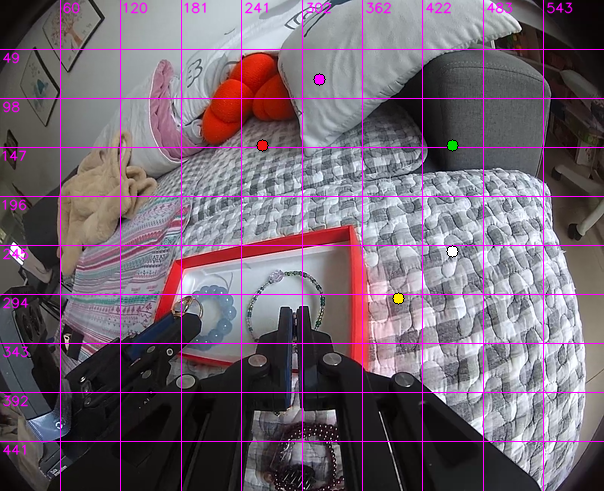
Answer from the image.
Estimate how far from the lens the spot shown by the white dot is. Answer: It's 16.3 centimetres away.
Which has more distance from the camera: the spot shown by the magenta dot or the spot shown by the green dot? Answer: The spot shown by the magenta dot sits farther back.
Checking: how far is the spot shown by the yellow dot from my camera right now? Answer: Approximately 16.5 centimetres.
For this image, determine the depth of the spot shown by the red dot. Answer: Maybe 46.3 centimetres.
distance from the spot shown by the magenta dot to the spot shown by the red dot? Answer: Roughly 23.7 centimetres.
